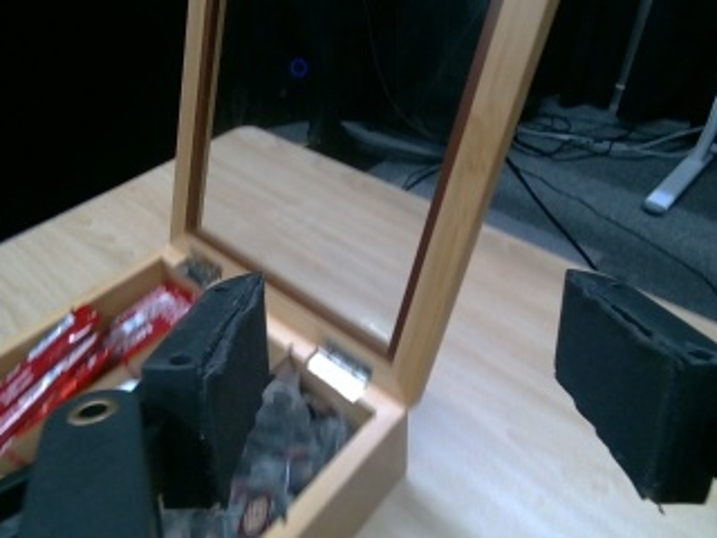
<question>What's the camera depth reading for the surface at (x=637, y=196)? [meters] Answer in a sentence.</question>
<answer>From where the picture was taken, the surface at (x=637, y=196) is about 1.536 m away.</answer>
<question>Let me know whether the surface at (x=449, y=223) is farther from the camera than 0.5 m.</question>
<answer>nope</answer>
<question>What's the camera's distance to the surface at (x=182, y=167)? [meters] Answer in a sentence.</question>
<answer>Relative to the camera, the surface at (x=182, y=167) sits at a depth of 0.343 m.</answer>
<question>which is deeper the surface at (x=624, y=57) or the surface at (x=137, y=160)
Answer in a sentence.</question>
<answer>Between the surface at (x=624, y=57) and the surface at (x=137, y=160), the object deeper in the scene is the surface at (x=624, y=57).</answer>
<question>Please verify whether the lens is less than 0.1 m from the surface at (x=563, y=489).</question>
<answer>nope</answer>
<question>In the actual world, the surface at (x=637, y=196) is how far from the surface at (x=624, y=57)? [meters] Answer in a sentence.</question>
<answer>distance from the surface at (x=637, y=196) to the surface at (x=624, y=57) is roughly 0.637 m</answer>
<question>Tell me how far it is between the surface at (x=563, y=489) and the surface at (x=182, y=167). [meters] Answer in a sentence.</question>
<answer>The distance from the surface at (x=563, y=489) to the surface at (x=182, y=167) is 0.328 m.</answer>
<question>What is the distance between the surface at (x=310, y=330) and the surface at (x=449, y=223), measured point to point? [meters] Answer in a sentence.</question>
<answer>The straight-line distance between the surface at (x=310, y=330) and the surface at (x=449, y=223) is 0.114 m.</answer>
